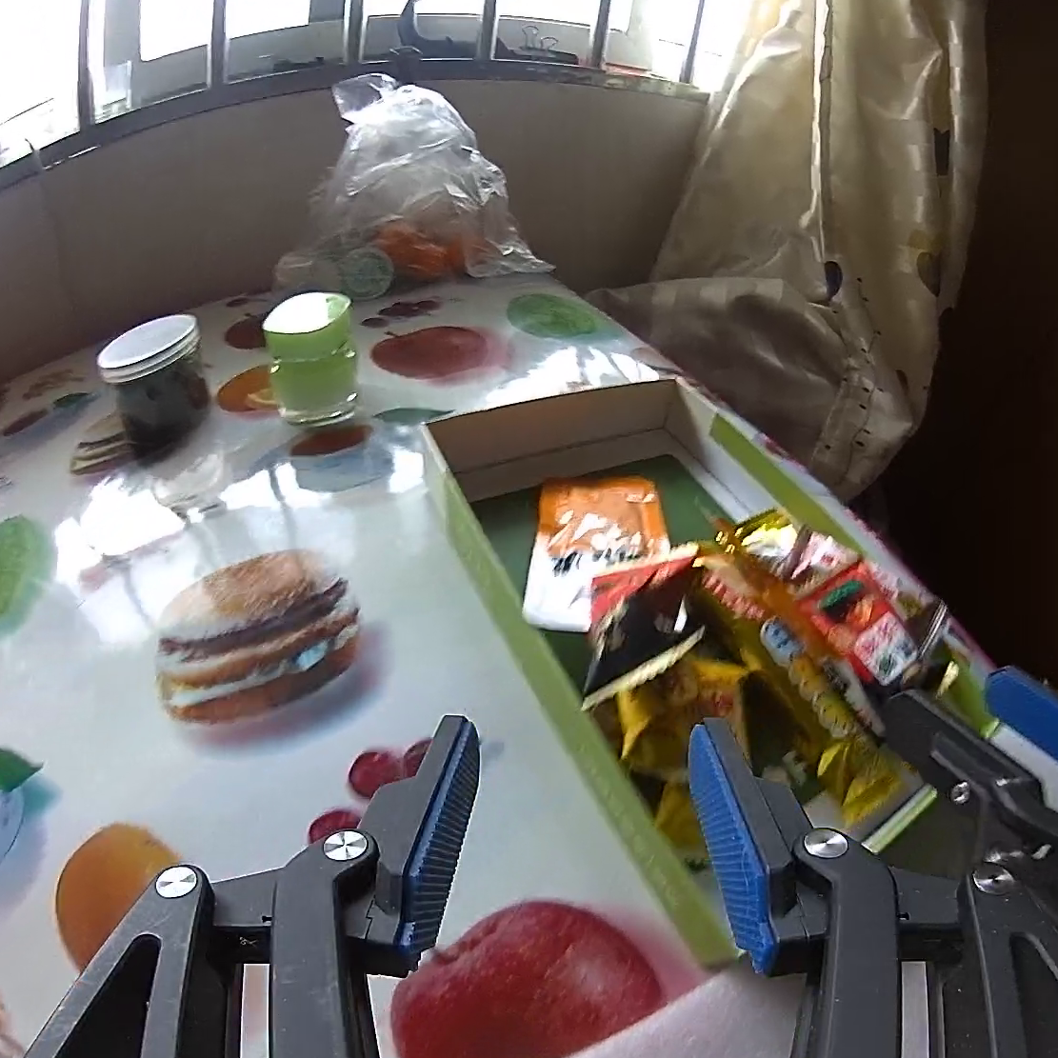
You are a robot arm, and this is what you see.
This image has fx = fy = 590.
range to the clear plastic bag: 0.383 m
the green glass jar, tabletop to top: 0.063 m
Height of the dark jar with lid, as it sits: 0.058 m
